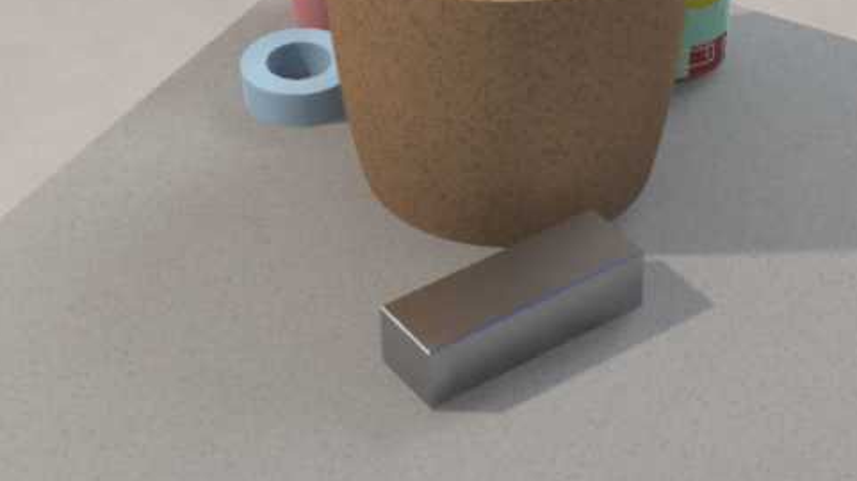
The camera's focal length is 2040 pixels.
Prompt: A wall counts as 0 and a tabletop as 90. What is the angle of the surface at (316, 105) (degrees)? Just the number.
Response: 0

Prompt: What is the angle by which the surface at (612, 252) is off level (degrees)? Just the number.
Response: 1

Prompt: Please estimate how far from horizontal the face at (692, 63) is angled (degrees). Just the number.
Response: 90

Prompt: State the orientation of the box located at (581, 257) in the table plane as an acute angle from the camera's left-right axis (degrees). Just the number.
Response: 34

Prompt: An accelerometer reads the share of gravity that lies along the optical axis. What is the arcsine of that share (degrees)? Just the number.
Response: 39

